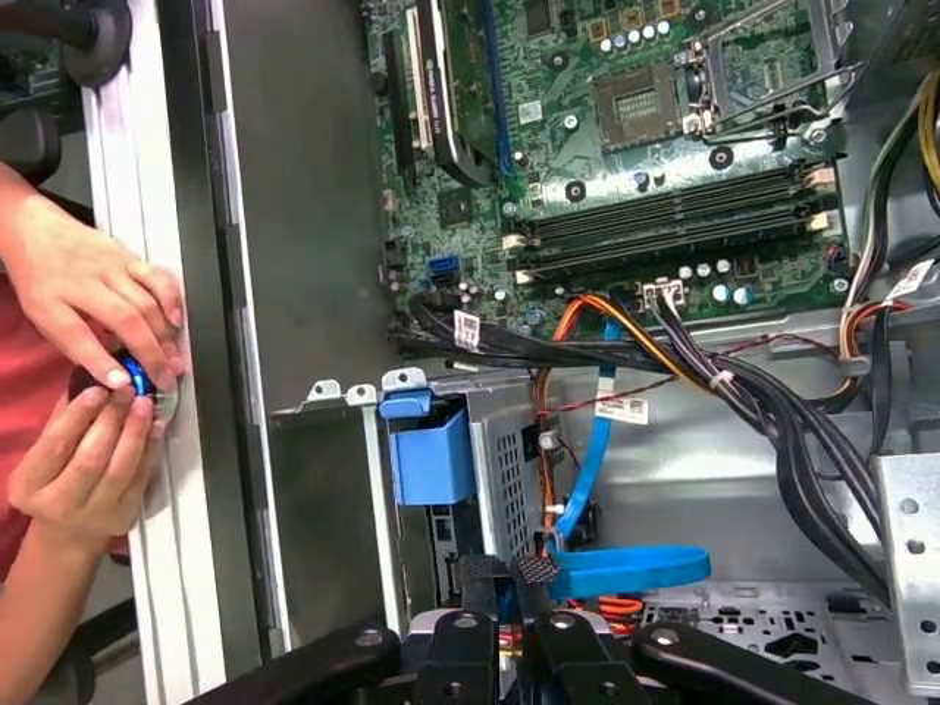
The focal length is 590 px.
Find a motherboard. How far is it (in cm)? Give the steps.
Pixel: (624, 150)
Edge pixels: (384, 173), (835, 143)
Size in pixels = √((835 − 384)² + (173 − 143)²) = 452 px
Actual size ≈ 24.7 cm
Depth = focal length × actual size / size in pixels = 590 × 24.7 / 452 = 32.2 cm
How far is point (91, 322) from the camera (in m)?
0.427
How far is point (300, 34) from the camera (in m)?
0.290
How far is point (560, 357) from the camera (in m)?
0.266
